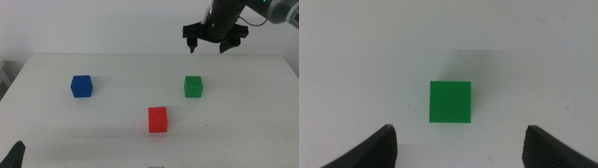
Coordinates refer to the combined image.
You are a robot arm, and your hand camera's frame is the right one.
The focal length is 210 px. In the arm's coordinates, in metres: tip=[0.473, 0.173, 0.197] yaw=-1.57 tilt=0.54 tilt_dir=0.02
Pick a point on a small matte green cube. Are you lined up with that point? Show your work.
Small matte green cube: pixel (450, 108)
Where the gripper would land: (455, 132)
Error right in the picture: about -0.005 m
Error up in the picture: about 0.029 m
Picture right, in the arm's axes = (cos(yaw), sin(yaw)) = (cos(-1.57), sin(-1.57)) = (0.001, -1.000)
Picture up, in the arm's axes = (-sin(yaw), cos(yaw)) = (1.000, 0.001)
Move = error right * picture right + error up * picture up = -0.005 * (0.001, -1.000) + 0.029 * (1.000, 0.001) = (0.029, 0.005) m
Goal = tip + move = (0.473, 0.173) + (0.029, 0.005) = (0.502, 0.178) m
Length of the move = sqrt(0.029^2 + 0.005^2) = 0.029 m
Lined up (within 0.02 m)? 0.029 >= 0.02, so no
